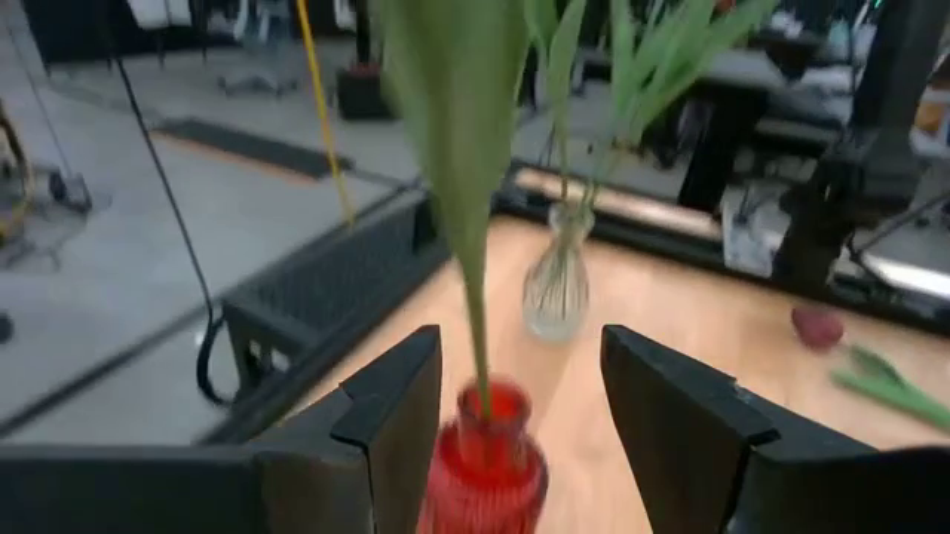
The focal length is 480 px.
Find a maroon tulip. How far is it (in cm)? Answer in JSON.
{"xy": [820, 328], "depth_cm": 44.8}
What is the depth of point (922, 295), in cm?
50.5
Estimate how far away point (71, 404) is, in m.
1.335
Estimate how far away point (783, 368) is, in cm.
42.3
